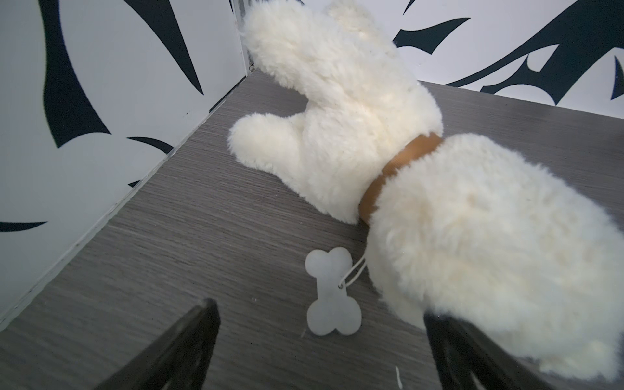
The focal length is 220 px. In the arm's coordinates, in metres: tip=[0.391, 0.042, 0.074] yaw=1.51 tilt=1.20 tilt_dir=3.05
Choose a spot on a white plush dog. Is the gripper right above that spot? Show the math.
White plush dog: pixel (456, 215)
Where the gripper would land: (313, 337)
Gap right in the image ≈ 0.046 m
Gap up in the image ≈ 0.018 m
Image right, in the arm's axes = (cos(yaw), sin(yaw)) = (cos(1.51), sin(1.51)) = (0.061, 0.998)
Image up, in the arm's axes = (-sin(yaw), cos(yaw)) = (-0.998, 0.061)
Move = gap right × image right + gap up × image up = 0.046 × (0.061, 0.998) + 0.018 × (-0.998, 0.061) = (-0.015, 0.047) m
Goal = tip + move = (0.391, 0.042) + (-0.015, 0.047) = (0.376, 0.089) m
Distance to move = √((-0.015)² + 0.047²) = 0.049 m
Lined up (within 0.02 m)? 0.049 ≥ 0.02, so no
